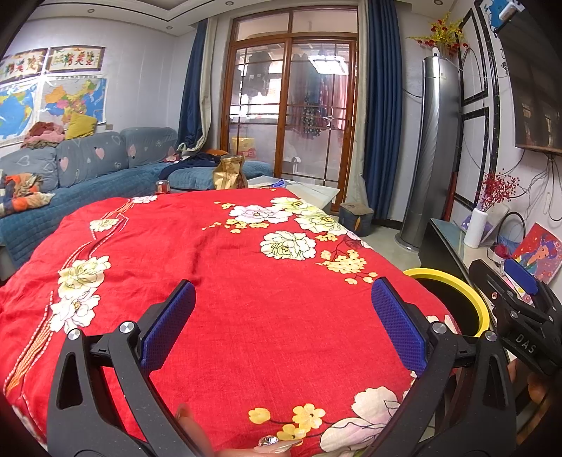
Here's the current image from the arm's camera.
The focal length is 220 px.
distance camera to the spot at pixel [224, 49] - 218 centimeters
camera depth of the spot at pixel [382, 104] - 167 centimeters
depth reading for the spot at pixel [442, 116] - 128 centimeters
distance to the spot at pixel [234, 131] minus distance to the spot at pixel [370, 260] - 233 centimeters
